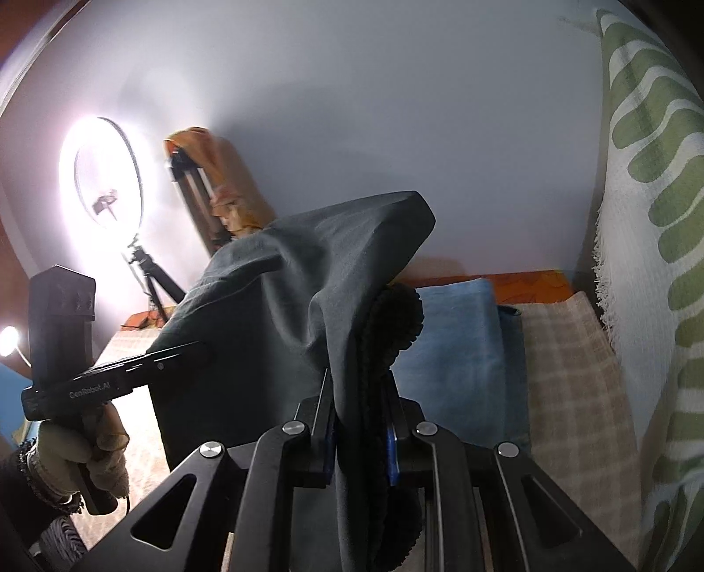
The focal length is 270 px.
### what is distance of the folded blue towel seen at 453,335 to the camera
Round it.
0.24 m

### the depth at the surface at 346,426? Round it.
0.09 m

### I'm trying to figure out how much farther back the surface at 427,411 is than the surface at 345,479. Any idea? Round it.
0.12 m

